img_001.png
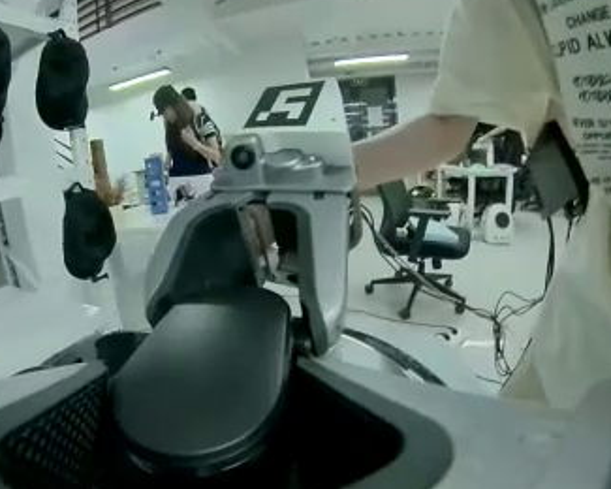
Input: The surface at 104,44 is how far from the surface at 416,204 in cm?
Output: 445.6 cm
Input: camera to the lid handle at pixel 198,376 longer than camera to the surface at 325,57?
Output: no
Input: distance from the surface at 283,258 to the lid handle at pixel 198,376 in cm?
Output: 13.3 cm
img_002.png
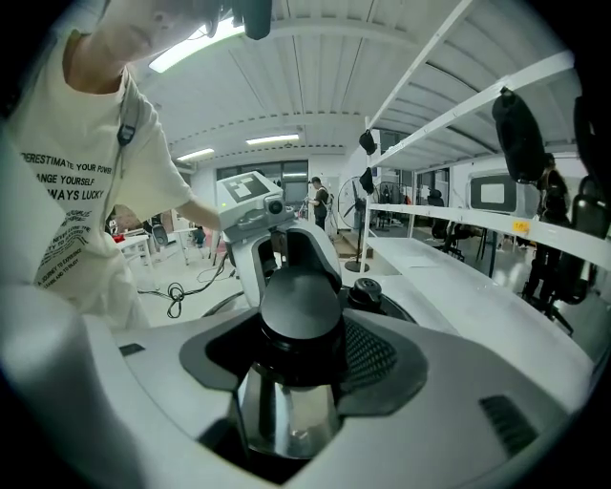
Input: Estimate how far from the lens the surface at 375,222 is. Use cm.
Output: 437.1 cm
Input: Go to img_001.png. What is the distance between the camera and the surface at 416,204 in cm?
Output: 199.0 cm
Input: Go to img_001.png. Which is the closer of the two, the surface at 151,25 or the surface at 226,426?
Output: the surface at 226,426
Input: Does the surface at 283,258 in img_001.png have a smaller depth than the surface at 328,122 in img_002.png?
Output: yes
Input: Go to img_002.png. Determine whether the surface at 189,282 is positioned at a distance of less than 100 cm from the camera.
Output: no
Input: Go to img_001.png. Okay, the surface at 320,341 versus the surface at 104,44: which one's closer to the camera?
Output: the surface at 320,341
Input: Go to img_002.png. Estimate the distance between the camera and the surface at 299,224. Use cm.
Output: 19.4 cm
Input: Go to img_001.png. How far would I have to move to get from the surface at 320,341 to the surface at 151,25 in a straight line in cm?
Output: 437.2 cm
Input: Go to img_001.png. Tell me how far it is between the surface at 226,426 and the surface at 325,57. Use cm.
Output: 547.7 cm
